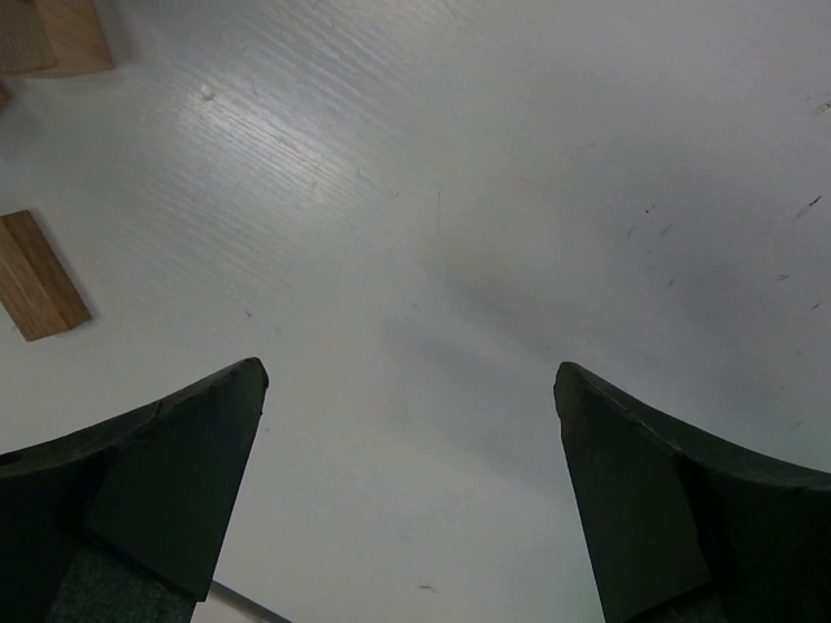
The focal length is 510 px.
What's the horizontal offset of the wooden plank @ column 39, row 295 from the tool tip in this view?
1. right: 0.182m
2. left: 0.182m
2. left: 0.182m

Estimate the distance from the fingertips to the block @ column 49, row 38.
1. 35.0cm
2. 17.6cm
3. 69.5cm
2. 17.6cm

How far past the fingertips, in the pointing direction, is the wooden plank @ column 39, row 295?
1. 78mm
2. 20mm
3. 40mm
1. 78mm

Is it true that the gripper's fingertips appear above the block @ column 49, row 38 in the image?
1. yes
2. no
2. no

